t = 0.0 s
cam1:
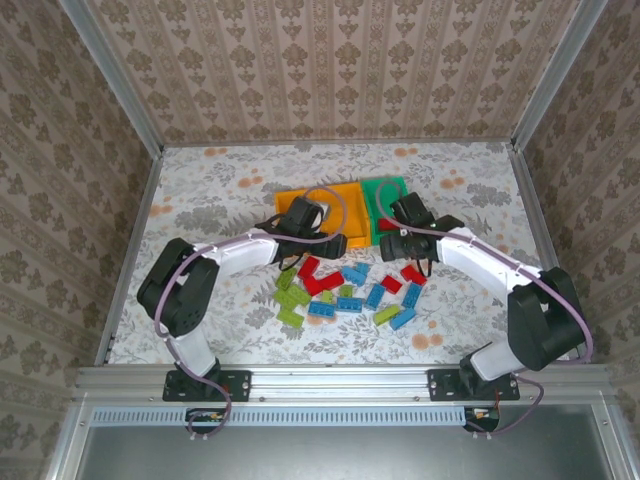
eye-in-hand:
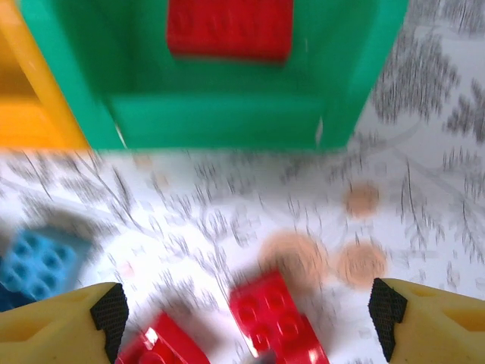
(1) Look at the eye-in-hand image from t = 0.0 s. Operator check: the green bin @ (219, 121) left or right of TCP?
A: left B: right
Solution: A: left
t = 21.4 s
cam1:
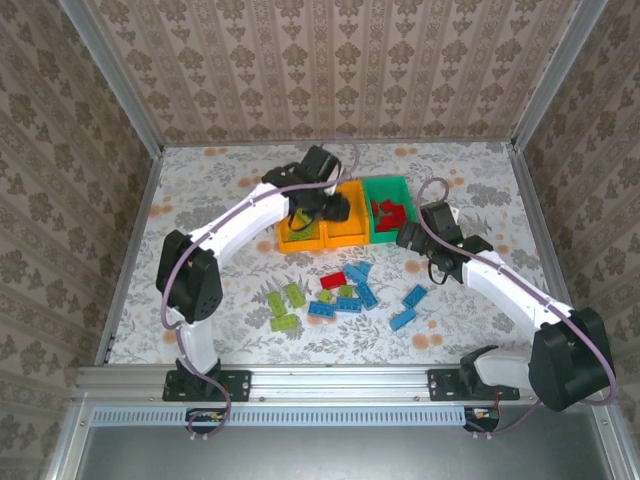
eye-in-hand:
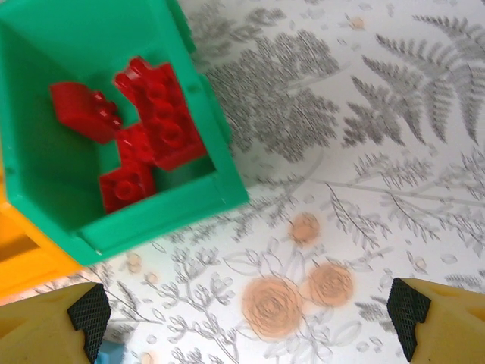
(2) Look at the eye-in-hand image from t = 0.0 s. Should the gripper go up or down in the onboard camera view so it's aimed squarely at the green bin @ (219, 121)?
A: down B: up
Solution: B: up
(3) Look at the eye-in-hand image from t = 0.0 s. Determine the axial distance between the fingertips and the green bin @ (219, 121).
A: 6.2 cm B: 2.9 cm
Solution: A: 6.2 cm
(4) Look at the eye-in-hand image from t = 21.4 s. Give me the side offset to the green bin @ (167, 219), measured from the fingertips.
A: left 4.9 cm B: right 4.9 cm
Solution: A: left 4.9 cm
